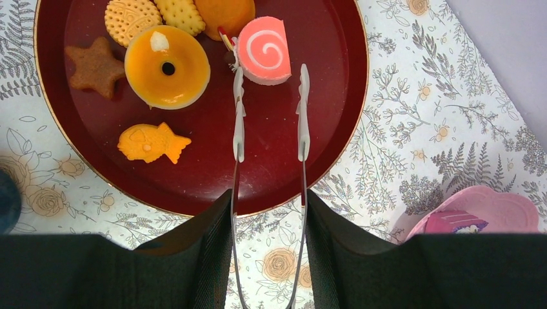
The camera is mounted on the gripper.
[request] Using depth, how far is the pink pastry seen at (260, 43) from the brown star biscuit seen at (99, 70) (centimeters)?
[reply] 14.3 cm
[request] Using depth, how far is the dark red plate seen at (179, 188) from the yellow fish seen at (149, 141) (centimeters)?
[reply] 5.6 cm
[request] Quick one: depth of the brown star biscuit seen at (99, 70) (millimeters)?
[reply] 238 mm
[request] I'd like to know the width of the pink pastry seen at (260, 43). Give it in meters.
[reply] 0.047 m
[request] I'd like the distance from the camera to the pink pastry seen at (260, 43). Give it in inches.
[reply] 9.9 in
